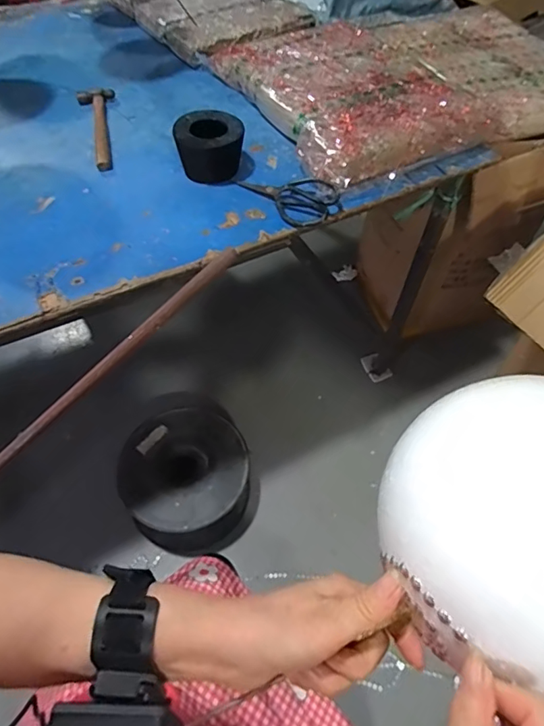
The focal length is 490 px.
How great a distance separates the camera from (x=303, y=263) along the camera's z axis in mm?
1648

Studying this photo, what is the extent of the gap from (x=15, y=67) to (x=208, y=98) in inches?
22.02

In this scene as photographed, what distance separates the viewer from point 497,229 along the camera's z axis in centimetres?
118.2

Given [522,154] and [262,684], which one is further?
[522,154]

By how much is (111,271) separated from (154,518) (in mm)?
610

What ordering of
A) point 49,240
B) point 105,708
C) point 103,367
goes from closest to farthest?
1. point 105,708
2. point 103,367
3. point 49,240

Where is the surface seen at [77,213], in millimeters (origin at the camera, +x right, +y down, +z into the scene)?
(-321, -248, 783)

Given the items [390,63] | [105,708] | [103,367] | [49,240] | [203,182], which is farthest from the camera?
[390,63]

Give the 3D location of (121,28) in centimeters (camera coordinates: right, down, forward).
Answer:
(-43.4, -96.3, 132.5)

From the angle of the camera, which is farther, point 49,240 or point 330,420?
point 330,420

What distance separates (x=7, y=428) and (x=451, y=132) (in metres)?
1.437

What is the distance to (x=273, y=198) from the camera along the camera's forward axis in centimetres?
79.7

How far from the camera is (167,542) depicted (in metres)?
1.164

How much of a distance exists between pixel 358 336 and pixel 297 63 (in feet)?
2.873

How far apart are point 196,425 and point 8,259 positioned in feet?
1.961

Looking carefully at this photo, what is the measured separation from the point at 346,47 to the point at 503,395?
40.98 inches

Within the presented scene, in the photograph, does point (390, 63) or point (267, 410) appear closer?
point (390, 63)

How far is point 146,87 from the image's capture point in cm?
107.6

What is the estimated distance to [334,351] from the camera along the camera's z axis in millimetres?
1623

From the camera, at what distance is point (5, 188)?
2.773ft

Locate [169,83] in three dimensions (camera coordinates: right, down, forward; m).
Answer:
(-0.239, -0.650, 1.082)

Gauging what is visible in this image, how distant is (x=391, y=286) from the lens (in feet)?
4.669

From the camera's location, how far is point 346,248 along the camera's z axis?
1.732 metres
